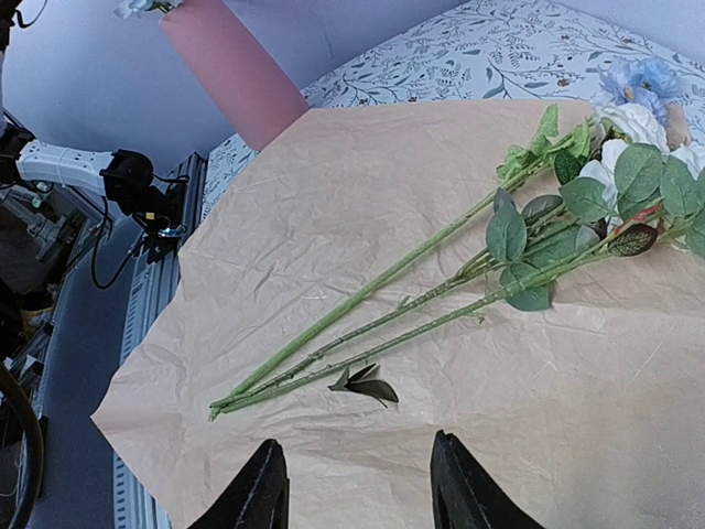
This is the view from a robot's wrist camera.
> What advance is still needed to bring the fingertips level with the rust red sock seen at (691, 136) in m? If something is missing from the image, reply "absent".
absent
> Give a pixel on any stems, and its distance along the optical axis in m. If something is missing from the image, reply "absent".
(441, 289), 0.279 m
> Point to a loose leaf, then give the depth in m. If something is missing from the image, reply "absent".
(369, 385), 0.267 m
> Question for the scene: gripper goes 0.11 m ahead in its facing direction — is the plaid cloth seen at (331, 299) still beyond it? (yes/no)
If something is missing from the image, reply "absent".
absent
